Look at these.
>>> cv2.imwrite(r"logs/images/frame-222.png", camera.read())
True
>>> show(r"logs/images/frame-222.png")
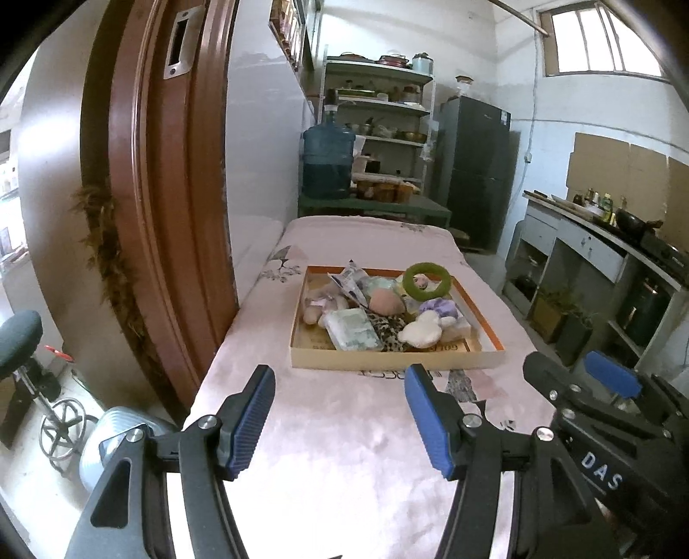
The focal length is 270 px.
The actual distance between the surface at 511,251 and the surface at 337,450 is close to 1.997 m.
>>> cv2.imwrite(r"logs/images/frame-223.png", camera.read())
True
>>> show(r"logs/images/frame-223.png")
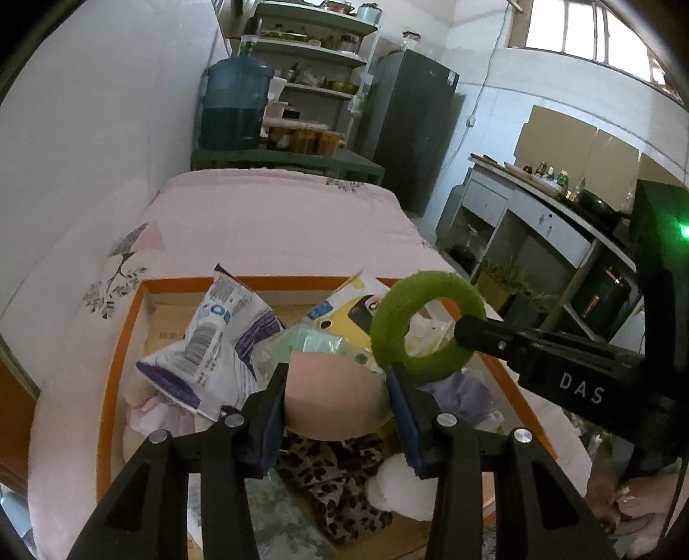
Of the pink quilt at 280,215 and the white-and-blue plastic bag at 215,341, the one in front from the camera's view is the white-and-blue plastic bag.
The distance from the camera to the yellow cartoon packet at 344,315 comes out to 0.209 m.
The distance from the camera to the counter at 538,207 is 0.903 m.
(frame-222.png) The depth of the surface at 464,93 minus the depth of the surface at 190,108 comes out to 1.596 m.
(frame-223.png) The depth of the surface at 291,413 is 0.093 m.
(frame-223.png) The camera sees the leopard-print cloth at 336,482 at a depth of 0.109 m.
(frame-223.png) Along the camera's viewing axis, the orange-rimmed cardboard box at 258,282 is 0.214 m out.
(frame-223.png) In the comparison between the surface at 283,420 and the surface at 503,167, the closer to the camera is the surface at 283,420.
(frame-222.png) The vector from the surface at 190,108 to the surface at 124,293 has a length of 0.277 m.
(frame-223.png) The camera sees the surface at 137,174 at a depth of 0.320 m.
